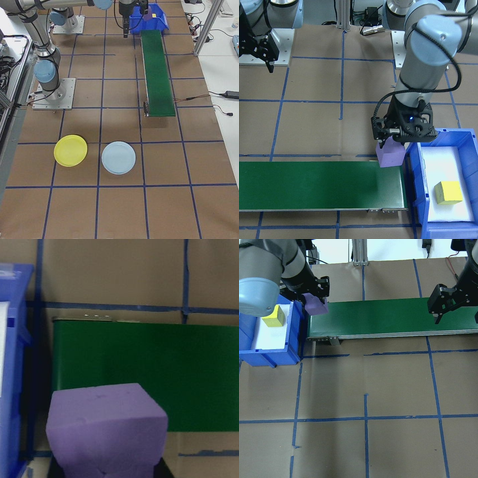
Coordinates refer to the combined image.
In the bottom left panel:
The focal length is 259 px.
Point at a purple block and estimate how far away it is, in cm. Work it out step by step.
Position in the image: (106, 429)
Opposite edges: (49, 445), (164, 445)
Size in the image = 164 - 49 = 115 px
Actual size ≈ 5.9 cm
Distance = focal length × actual size / size in the image = 259 × 5.9 / 115 = 13.3 cm
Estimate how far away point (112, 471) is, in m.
0.135
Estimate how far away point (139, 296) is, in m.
0.423
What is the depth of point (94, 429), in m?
0.130
